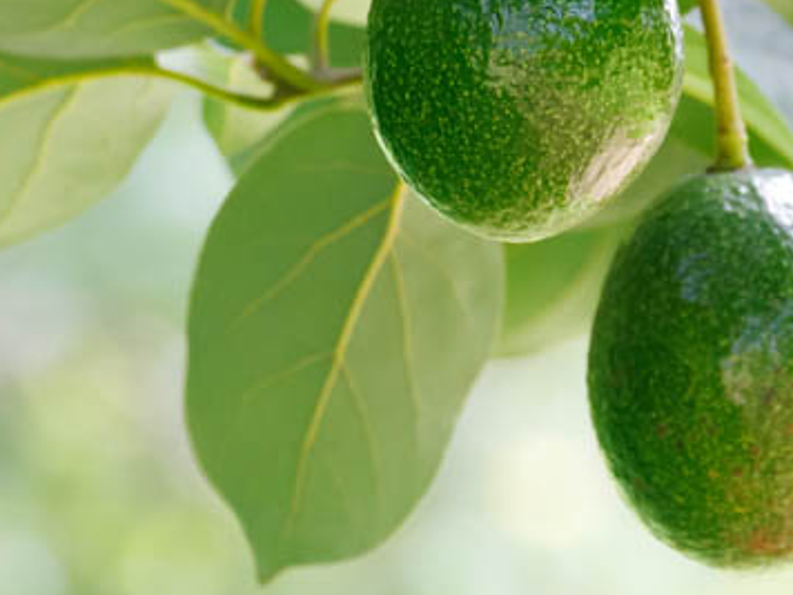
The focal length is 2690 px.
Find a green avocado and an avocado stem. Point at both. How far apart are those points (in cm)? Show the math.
Green avocado: pixel (754, 371), depth ≈ 58.1 cm
Avocado stem: pixel (709, 14), depth ≈ 60.3 cm
Offset across the image ≈ 7.9 cm
Depth offset = 60.3 - 58.1 = 2.2 cm
Straight-line distance = √(offset across the image² + depth offset²) = √(7.9² + 2.2²) = 8.2 cm
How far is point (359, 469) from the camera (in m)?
0.706
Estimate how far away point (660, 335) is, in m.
0.591
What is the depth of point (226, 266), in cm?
69.2
